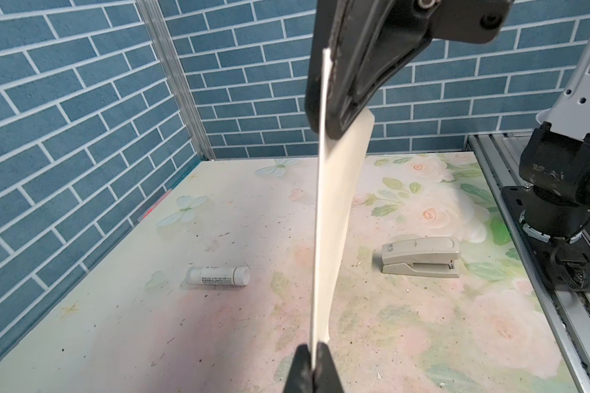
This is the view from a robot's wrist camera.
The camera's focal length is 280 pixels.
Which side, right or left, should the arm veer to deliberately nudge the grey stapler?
Right.
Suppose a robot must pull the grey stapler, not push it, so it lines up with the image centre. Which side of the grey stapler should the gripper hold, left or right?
Left.
